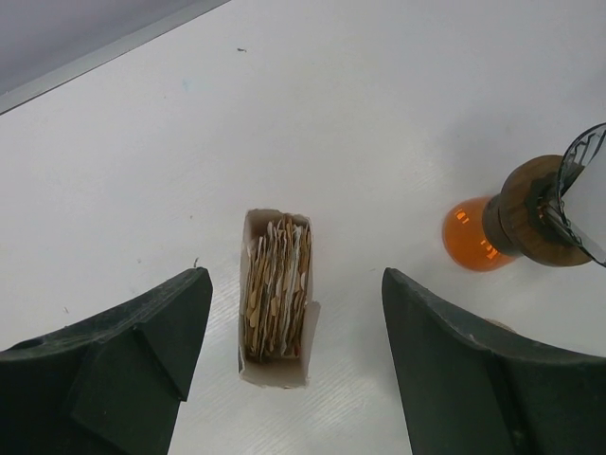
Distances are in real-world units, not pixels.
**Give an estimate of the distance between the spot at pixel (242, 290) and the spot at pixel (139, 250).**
18.6 centimetres

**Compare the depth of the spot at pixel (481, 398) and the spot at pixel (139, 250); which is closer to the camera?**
The spot at pixel (481, 398)

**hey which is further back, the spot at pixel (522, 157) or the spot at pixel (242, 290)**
The spot at pixel (522, 157)

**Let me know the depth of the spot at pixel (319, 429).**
40.2 centimetres

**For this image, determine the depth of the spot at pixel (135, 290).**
41.2 centimetres

